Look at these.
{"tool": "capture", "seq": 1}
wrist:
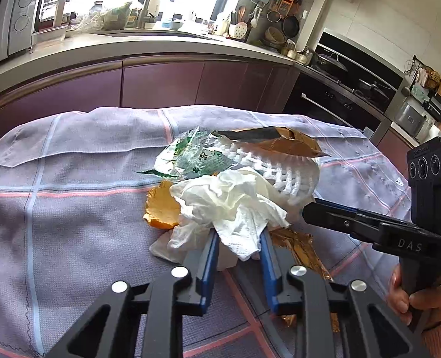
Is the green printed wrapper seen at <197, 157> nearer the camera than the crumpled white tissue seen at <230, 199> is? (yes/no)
no
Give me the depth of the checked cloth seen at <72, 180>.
roughly 6.4 inches
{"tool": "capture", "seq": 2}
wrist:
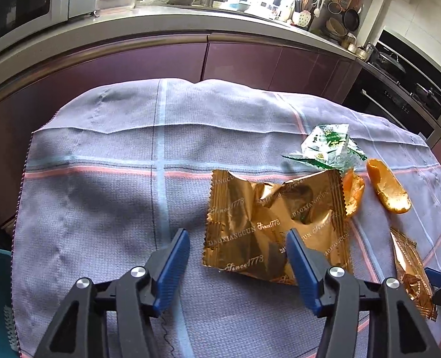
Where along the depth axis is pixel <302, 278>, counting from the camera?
roughly 3.2 inches
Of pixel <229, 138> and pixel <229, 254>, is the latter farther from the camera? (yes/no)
no
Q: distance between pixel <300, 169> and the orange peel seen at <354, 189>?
roughly 2.4 inches
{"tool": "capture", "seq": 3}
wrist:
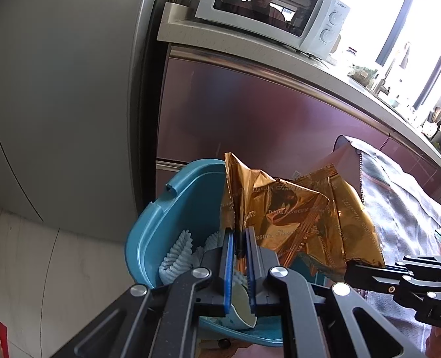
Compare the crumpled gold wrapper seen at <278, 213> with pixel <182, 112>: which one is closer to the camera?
the crumpled gold wrapper seen at <278, 213>
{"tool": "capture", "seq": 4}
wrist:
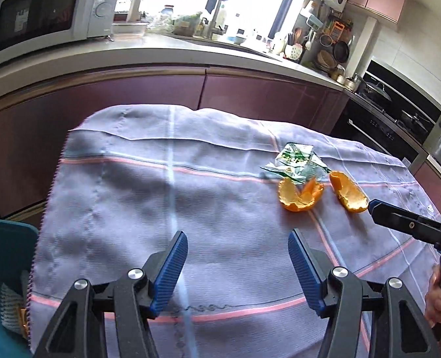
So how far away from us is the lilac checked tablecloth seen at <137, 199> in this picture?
roughly 7.0 inches
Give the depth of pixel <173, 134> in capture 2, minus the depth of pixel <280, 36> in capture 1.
-55.9 inches
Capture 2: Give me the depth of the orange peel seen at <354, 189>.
roughly 6.6 inches
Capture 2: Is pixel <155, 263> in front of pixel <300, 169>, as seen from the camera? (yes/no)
yes
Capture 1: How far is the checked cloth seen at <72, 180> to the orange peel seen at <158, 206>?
roughly 3.9 inches
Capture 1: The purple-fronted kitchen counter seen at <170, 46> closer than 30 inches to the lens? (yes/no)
yes
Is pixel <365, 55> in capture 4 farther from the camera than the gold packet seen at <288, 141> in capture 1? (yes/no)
yes
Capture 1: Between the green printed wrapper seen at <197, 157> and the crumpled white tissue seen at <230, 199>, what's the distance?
roughly 2.4 inches
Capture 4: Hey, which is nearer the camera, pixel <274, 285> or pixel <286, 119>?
pixel <274, 285>
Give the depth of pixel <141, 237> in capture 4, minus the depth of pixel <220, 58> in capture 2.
-13.5 inches
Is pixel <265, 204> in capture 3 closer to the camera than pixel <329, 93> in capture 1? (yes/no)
yes
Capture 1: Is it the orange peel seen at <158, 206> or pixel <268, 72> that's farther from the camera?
pixel <268, 72>
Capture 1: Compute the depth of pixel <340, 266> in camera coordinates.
roughly 7.0 inches
